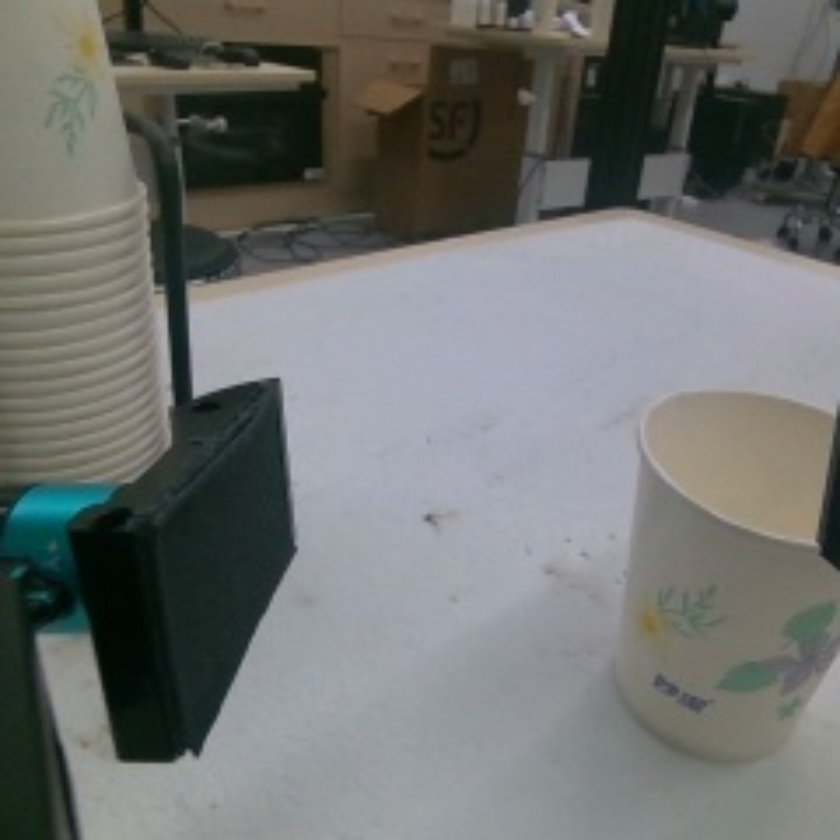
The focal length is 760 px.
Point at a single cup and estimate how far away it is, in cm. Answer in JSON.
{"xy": [726, 593], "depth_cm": 17.4}
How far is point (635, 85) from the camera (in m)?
1.423
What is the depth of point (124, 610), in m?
0.068
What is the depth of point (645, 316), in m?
0.500
